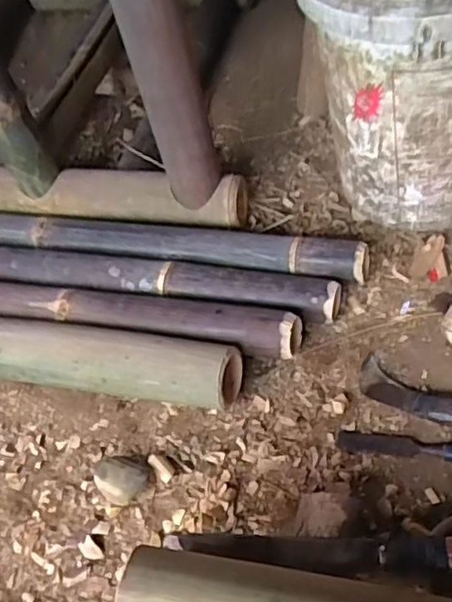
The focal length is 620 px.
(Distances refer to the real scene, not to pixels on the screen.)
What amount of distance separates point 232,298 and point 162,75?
0.277 meters

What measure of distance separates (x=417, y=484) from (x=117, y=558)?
35.2cm

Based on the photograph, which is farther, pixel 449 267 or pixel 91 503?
pixel 449 267

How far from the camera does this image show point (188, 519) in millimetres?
705

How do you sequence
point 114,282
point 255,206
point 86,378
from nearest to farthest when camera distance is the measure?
point 86,378, point 114,282, point 255,206

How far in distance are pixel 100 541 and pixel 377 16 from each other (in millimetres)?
647

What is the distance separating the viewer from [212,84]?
1.261 m

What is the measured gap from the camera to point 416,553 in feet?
1.804

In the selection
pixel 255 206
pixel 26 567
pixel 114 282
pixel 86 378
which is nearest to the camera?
pixel 26 567

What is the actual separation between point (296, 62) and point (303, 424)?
2.374 ft

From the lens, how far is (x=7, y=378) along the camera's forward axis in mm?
858

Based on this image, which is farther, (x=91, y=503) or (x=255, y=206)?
(x=255, y=206)

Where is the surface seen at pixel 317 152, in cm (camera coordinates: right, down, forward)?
(15.9, -24.7, 109.6)

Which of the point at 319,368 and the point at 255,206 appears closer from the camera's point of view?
the point at 319,368

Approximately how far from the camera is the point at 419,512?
65.3 centimetres

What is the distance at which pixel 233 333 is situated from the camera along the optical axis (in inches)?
31.45

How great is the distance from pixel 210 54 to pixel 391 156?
52.9 cm

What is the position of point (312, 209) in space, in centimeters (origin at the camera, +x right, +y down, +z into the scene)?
(13.6, -13.8, 98.8)

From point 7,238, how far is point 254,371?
443 mm

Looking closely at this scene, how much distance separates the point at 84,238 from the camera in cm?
96.8

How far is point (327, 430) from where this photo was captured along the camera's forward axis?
744 millimetres

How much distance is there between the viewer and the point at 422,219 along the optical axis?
88.7 cm

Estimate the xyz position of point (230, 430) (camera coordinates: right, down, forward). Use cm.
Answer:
(0.7, 16.4, 77.9)
